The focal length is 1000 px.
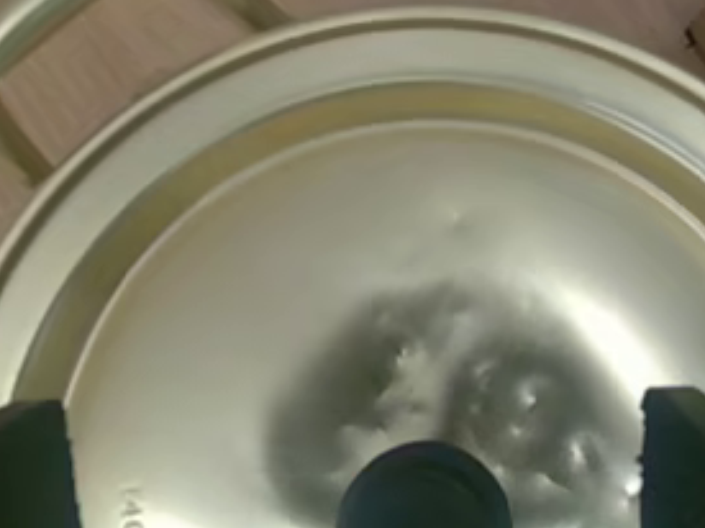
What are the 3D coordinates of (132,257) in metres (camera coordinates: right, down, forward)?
(-0.038, -0.001, 0.178)

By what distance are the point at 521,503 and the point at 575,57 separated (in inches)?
2.93

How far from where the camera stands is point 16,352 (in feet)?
0.579

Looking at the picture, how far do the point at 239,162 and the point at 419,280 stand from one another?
0.038 m

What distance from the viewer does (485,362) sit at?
16.4cm

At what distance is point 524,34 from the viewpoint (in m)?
0.166

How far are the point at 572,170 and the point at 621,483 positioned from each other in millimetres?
53

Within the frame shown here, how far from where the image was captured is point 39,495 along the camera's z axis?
117mm

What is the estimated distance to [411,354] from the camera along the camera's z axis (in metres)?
0.166

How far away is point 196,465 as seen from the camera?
174 mm

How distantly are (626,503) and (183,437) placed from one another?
0.246 ft

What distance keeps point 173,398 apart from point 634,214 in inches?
3.35

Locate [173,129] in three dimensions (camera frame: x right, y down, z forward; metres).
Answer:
(-0.030, -0.023, 0.173)

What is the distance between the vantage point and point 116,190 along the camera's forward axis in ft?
0.573

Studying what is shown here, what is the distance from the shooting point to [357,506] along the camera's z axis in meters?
0.144

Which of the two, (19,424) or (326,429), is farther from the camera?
(326,429)

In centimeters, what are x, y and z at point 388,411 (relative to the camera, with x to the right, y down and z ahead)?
(0.6, 2.4, 16.5)

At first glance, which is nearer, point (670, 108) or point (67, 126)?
point (670, 108)

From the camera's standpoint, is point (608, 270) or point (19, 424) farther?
point (608, 270)

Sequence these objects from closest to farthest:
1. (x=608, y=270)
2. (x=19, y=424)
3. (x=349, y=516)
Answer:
(x=19, y=424), (x=349, y=516), (x=608, y=270)

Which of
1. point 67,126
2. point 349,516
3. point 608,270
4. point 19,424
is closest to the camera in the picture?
point 19,424

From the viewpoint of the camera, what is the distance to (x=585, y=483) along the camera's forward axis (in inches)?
6.32

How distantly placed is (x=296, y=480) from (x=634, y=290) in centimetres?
6.4
